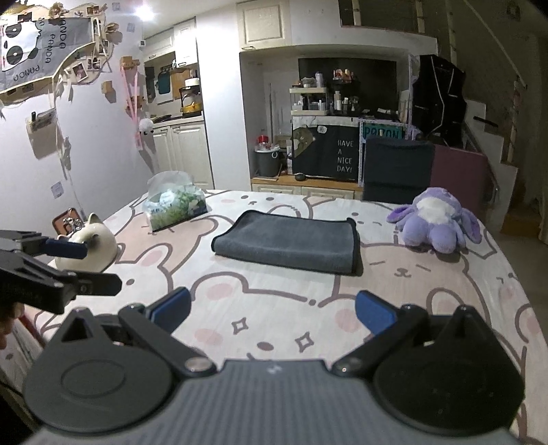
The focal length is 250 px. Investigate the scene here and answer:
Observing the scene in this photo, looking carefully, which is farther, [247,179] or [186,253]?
[247,179]

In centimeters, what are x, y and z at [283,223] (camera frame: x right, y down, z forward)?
(2.2, -2.3, 62.8)

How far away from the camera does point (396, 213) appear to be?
62.9cm

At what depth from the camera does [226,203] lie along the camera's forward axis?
0.780m

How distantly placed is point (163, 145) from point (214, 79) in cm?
100.6

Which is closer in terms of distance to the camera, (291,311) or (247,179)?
(291,311)

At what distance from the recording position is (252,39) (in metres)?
1.716

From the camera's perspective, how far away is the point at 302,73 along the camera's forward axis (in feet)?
7.057

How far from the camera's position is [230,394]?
4.6cm

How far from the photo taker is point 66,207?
81.7 centimetres

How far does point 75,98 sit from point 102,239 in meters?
0.794

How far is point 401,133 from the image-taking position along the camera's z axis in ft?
5.974

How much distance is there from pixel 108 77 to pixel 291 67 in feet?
6.114

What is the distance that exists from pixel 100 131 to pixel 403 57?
2296 millimetres

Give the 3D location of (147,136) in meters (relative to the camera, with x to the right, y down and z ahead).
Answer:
(-0.700, -0.528, 1.205)

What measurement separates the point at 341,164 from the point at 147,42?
2.588 metres

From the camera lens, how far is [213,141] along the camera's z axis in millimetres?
2374

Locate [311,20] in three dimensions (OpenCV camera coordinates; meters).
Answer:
(0.291, -1.690, 1.493)

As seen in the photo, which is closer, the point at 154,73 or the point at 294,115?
the point at 294,115

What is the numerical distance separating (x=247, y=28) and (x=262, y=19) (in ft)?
0.520

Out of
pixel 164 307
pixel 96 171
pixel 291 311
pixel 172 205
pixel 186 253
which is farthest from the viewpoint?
pixel 96 171

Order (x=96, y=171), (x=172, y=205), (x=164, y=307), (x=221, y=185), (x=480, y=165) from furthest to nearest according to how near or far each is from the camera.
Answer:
(x=221, y=185), (x=480, y=165), (x=96, y=171), (x=172, y=205), (x=164, y=307)

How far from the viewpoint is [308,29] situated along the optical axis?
1544 millimetres
